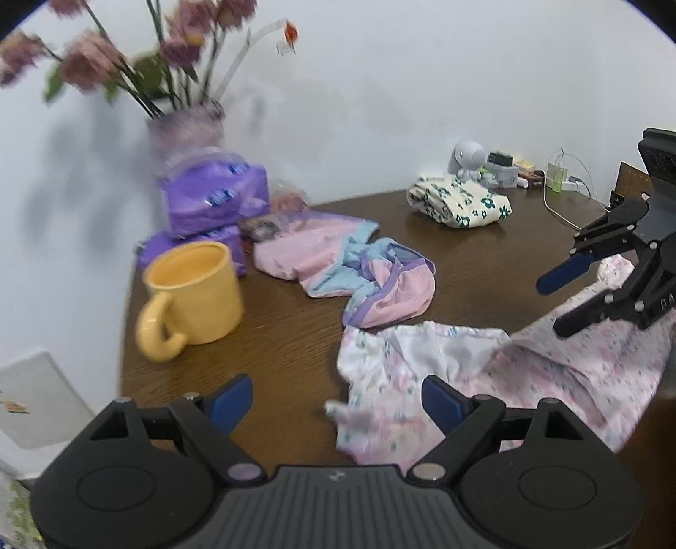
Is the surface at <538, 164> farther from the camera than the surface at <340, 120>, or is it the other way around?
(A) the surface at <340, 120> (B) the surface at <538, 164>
(B)
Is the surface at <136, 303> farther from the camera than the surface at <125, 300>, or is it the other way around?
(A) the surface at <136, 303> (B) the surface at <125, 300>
(B)
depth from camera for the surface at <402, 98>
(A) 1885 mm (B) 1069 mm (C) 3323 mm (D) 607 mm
(D)
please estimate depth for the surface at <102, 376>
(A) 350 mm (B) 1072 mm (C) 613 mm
(C)
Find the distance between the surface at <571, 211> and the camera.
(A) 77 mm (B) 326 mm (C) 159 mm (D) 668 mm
(D)
